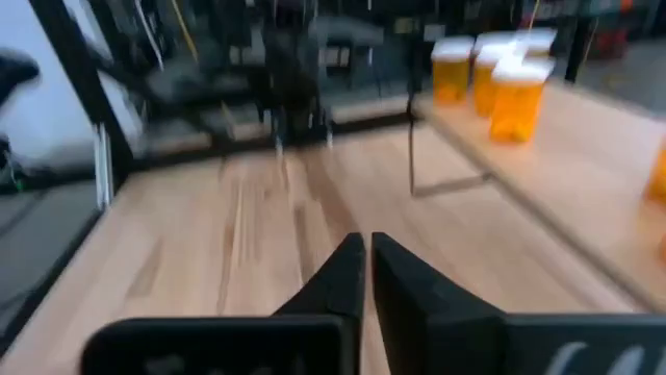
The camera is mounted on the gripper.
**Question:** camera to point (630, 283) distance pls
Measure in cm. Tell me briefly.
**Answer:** Estimated at 17.1 cm.

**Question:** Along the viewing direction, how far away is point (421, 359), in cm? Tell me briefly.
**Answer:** Estimated at 6.1 cm.

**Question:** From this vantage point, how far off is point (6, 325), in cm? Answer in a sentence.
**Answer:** That's 37.2 cm.

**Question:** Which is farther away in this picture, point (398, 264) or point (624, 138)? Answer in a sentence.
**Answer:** It's point (624, 138).

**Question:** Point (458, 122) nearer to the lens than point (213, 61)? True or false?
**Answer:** True.

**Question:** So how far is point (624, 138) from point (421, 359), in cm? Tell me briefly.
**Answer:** Around 34.7 cm, point to point.

